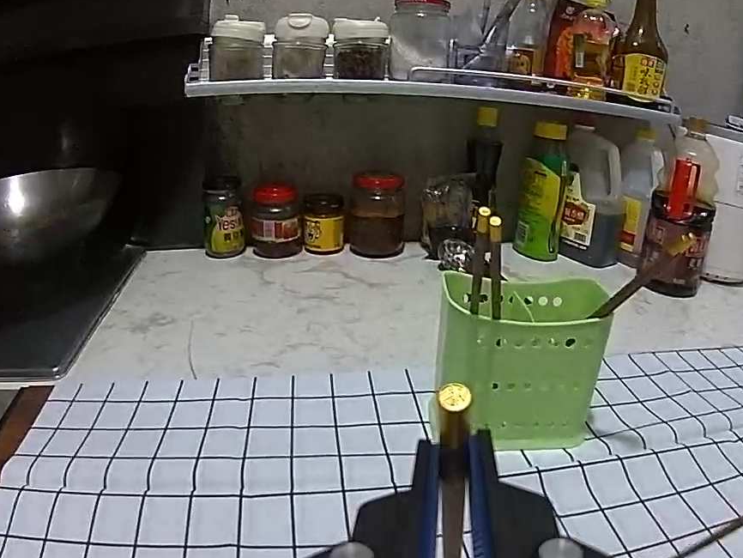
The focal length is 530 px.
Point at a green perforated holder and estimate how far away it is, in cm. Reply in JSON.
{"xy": [522, 366], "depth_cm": 42.1}
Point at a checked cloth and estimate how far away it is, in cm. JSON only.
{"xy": [191, 478], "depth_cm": 37.0}
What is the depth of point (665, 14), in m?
0.850
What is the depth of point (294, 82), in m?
0.653
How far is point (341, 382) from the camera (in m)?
0.531
